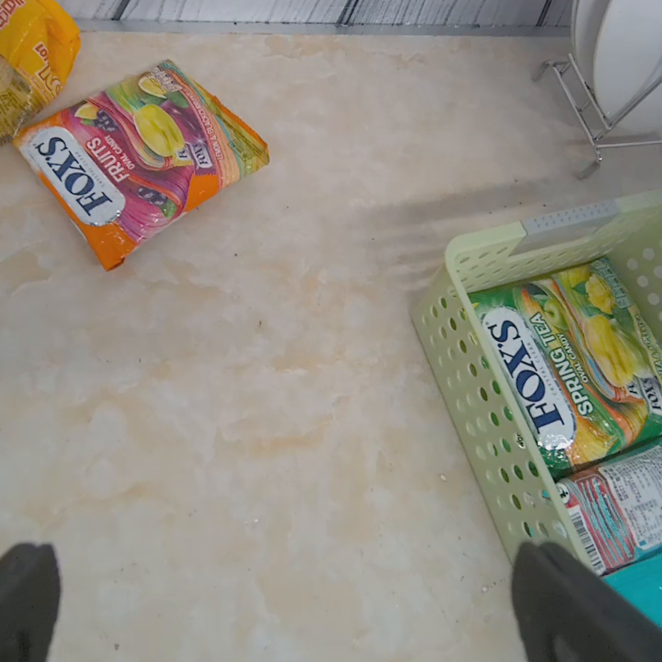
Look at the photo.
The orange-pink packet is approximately 14.9 centimeters in width.
